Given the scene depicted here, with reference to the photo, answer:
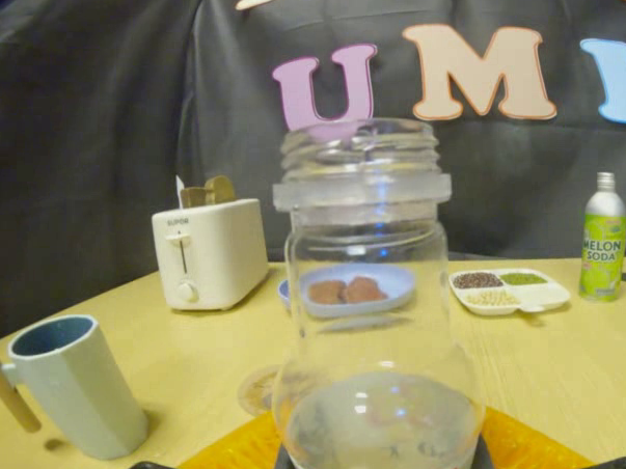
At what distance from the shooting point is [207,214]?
0.469 meters

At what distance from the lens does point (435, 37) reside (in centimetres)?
69.8

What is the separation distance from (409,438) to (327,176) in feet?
0.256

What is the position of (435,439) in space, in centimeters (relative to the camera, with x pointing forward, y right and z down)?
(6.9, 2.9, 6.1)

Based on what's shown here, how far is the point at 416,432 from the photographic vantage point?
70 mm

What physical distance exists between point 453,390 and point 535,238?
0.749 m

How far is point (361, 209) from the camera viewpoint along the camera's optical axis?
0.252 ft

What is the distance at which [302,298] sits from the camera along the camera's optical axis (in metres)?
0.086

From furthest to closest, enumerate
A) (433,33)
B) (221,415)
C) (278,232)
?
(278,232), (433,33), (221,415)

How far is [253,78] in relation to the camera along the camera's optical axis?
96.7 centimetres

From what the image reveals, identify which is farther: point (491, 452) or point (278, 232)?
point (278, 232)

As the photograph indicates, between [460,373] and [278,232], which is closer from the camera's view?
[460,373]

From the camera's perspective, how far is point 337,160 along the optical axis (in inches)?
3.12

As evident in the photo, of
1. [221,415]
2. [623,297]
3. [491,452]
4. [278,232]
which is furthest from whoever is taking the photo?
[278,232]

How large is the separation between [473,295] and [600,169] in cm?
54.3

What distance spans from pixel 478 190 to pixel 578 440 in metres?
0.678

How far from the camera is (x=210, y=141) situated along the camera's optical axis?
1.067 meters

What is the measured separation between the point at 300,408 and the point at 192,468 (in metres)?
0.048

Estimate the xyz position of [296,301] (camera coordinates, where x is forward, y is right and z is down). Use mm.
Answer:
(89, -5, 20)

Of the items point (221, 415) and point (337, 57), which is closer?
point (221, 415)

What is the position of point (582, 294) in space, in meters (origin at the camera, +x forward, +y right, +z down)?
(0.344, 0.356, 0.085)

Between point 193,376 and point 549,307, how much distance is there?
408mm

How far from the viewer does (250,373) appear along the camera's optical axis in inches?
11.71
